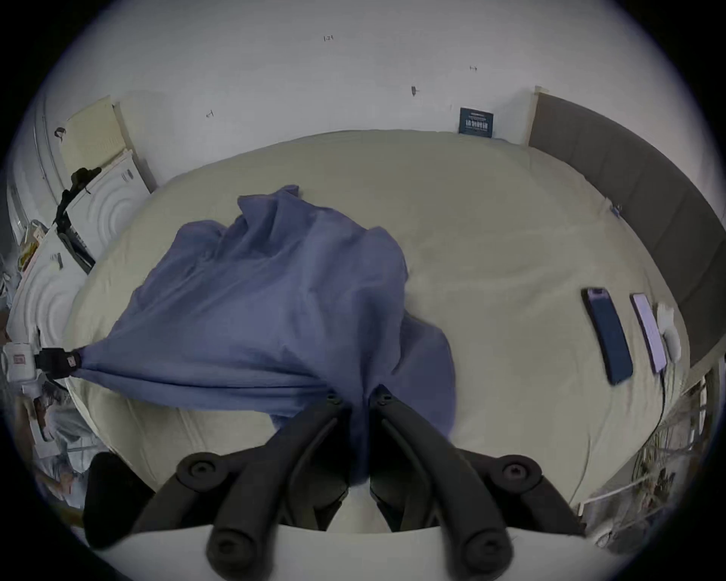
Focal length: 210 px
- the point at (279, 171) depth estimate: 48.7 cm
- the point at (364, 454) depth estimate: 8.3 cm
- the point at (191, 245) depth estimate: 27.7 cm
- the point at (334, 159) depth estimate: 49.9 cm
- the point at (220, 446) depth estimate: 14.7 cm
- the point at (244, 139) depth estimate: 79.3 cm
